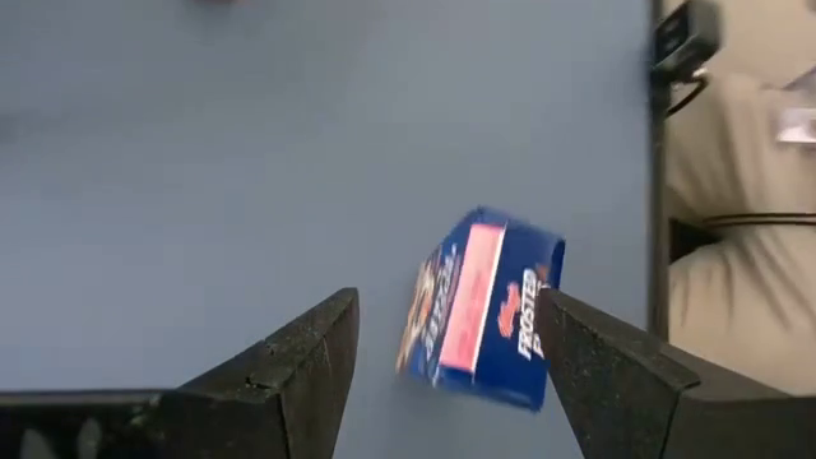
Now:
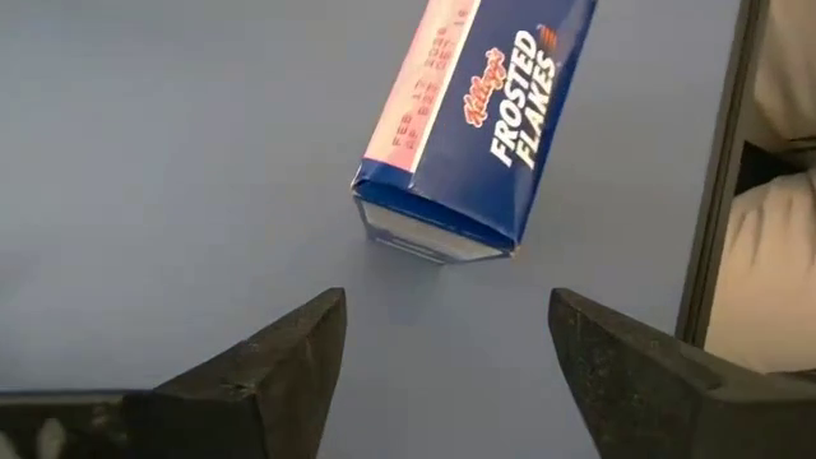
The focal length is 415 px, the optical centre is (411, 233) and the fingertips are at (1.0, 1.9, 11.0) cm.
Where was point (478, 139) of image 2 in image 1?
[510, 347]
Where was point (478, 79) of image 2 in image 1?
[505, 305]
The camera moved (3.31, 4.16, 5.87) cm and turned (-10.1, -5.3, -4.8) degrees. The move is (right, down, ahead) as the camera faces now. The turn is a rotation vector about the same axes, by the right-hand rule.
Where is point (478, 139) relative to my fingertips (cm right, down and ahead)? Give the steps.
Same point in image 1: (510, 347)
Lens distortion: small
With the camera's turn undone = (510, 347) rotated by (10.1, 5.3, 4.8) degrees = (541, 282)
Parallax in y = 282 - 139 = 143 px
Pixels from centre = 282 - 233 = 49 px
Depth = (focal length * move down - pixels from centre * move ahead) / parallax = (415 * 4.16 - 49 * 5.87) / 143 = (1726.4 - 287.63) / 143 = 1438.77 / 143 = 10.1 cm
Right of the camera = (x - centre x) * depth / focal length = (478 - 411) * 10.1 / 415 = 1.6 cm
Down from the camera = (y - centre y) * depth / focal length = (139 - 233) * 10.1 / 415 = -2.3 cm
From the fingertips = (right, down, depth) - fingertips = (1.6, -2.3, 10.1) - (1.0, 1.9, 11.0) = (0.6, -4.2, -0.9) cm
Is that point where the fingertips would close? no
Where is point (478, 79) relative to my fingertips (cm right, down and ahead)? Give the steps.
Same point in image 1: (505, 305)
Lens distortion: small
With the camera's turn undone = (505, 305) rotated by (10.1, 5.3, 4.8) degrees = (541, 241)
Parallax in y = 241 - 79 = 162 px
Pixels from centre = 241 - 233 = 8 px
Depth = (focal length * move down - pixels from centre * move ahead) / parallax = (415 * 4.16 - 8 * 5.87) / 162 = (1726.4 - 46.96) / 162 = 1679.44 / 162 = 10.4 cm
Right of the camera = (x - centre x) * depth / focal length = (478 - 411) * 10.4 / 415 = 1.7 cm
Down from the camera = (y - centre y) * depth / focal length = (79 - 233) * 10.4 / 415 = -3.9 cm
From the fingertips = (right, down, depth) - fingertips = (1.7, -3.9, 10.4) - (1.0, 1.9, 11.0) = (0.7, -5.8, -0.6) cm
Is that point where the fingertips would close? no
